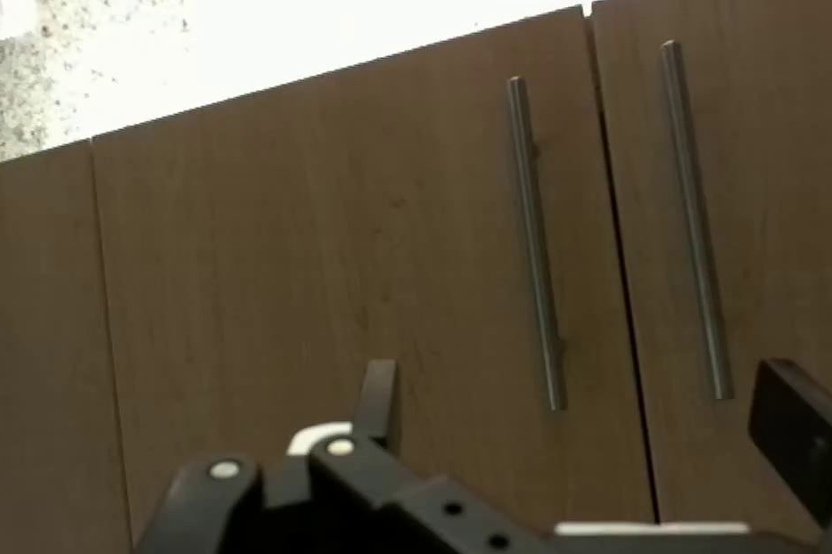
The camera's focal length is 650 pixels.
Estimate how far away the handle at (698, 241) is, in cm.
37.5
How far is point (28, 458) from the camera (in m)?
0.558
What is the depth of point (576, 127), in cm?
40.6
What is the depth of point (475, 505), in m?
0.092
